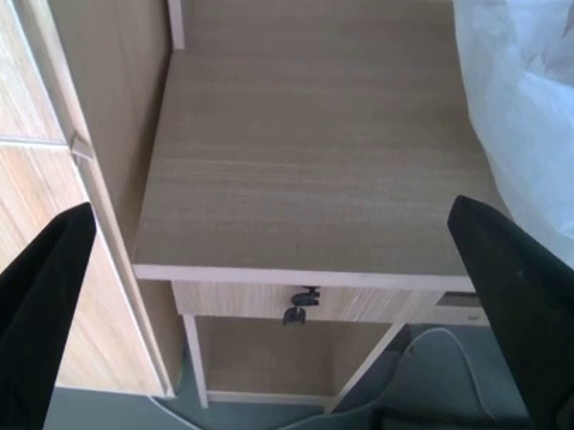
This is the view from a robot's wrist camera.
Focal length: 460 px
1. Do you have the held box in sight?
no
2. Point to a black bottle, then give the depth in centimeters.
no black bottle visible
